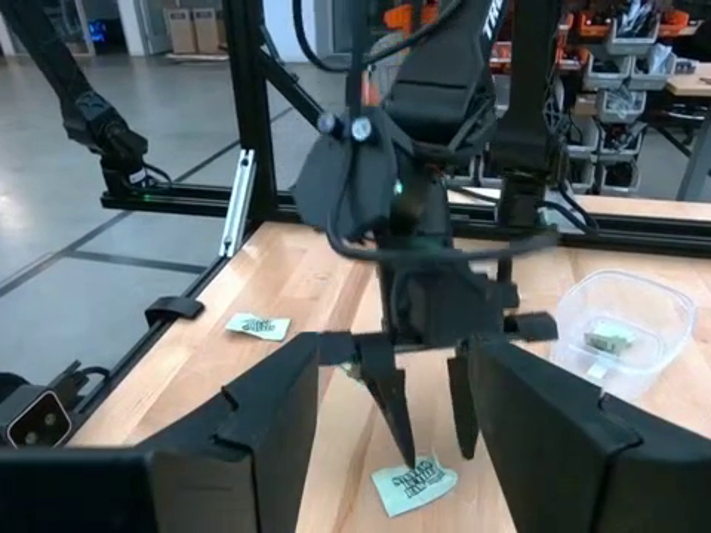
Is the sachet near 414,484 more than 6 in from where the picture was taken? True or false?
True.
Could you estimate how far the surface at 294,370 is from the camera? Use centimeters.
8.3 cm.
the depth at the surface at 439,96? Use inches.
12.2 in.
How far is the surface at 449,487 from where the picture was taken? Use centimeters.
33.1 cm.
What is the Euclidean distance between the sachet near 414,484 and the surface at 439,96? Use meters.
0.263 m.
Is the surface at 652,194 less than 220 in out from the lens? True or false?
True.
